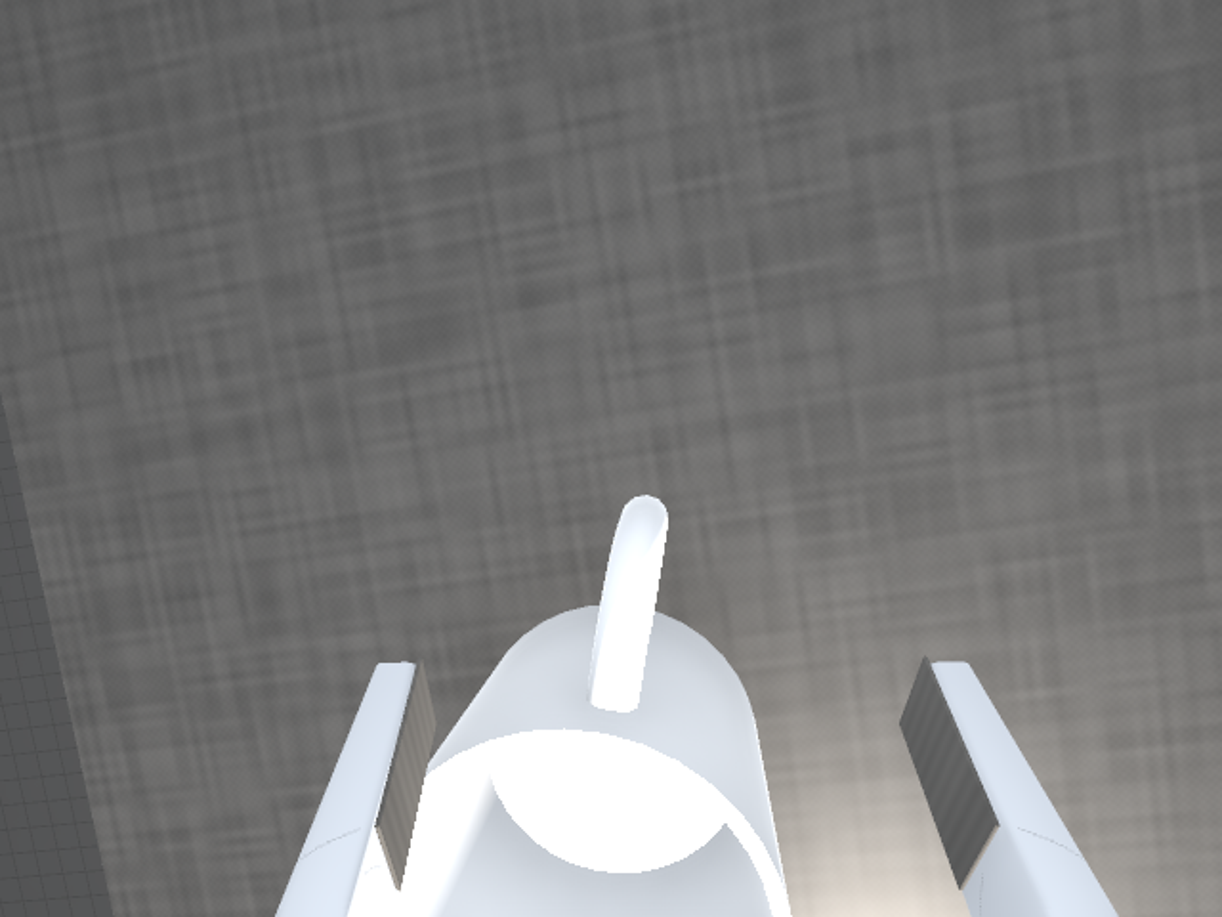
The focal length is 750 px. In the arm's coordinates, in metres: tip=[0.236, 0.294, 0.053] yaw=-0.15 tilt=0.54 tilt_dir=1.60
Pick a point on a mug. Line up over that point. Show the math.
Mug: at (596, 801)
Spot straight below the gripper: (679, 569)
Offset right in the picture ≈ -0.023 m
Offset up in the picture ≈ -0.065 m
Picture right, in the arm's axes = (cos(yaw), sin(yaw)) = (cos(-0.15), sin(-0.15)) = (0.989, -0.149)
Picture up, in the arm's axes = (-sin(yaw), cos(yaw)) = (0.149, 0.989)
Move = offset right × picture right + offset up × picture up = -0.023 × (0.989, -0.149) + (-0.065) × (0.149, 0.989) = (-0.032, -0.061) m
Goal = tip + move = (0.236, 0.294) + (-0.032, -0.061) = (0.204, 0.233) m
Distance to move = √((-0.032)² + (-0.061)²) = 0.069 m
Lined up before the move (within 0.02 m)? 0.069 ≥ 0.02, so no
